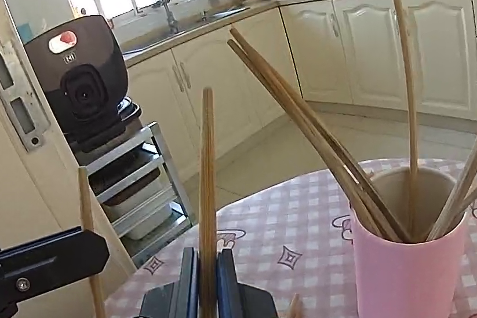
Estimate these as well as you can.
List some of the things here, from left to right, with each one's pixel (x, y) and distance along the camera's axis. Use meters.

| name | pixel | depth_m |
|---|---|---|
| black air fryer | [79, 64] | 0.804 |
| metal storage rack | [150, 139] | 1.118 |

